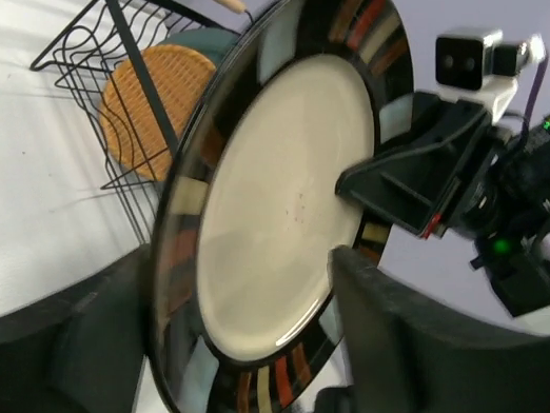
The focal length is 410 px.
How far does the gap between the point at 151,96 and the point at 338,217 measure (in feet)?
0.802

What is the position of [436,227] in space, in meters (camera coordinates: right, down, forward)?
(0.116, 0.015, 0.299)

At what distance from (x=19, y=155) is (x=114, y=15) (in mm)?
175

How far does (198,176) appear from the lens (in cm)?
13.7

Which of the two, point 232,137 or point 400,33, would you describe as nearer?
point 232,137

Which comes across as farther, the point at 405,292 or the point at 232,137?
the point at 232,137

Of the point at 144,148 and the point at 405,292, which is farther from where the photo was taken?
the point at 144,148

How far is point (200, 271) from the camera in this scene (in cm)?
16.5

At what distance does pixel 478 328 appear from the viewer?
0.074 meters

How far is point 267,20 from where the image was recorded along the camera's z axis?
0.450ft

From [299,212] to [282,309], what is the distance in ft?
0.186

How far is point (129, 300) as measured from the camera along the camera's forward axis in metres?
0.112

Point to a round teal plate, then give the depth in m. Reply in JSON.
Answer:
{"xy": [201, 42], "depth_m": 0.565}

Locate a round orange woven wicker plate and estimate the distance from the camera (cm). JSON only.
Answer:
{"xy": [129, 112], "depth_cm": 54.1}

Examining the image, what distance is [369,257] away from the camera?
30.0 cm

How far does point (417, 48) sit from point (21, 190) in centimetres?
66.0

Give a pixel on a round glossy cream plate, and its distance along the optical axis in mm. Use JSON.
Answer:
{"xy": [270, 219], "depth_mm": 208}

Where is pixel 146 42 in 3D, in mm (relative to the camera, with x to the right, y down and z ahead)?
(-235, -300, 743)

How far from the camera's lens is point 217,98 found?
131mm

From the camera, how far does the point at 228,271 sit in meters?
0.186
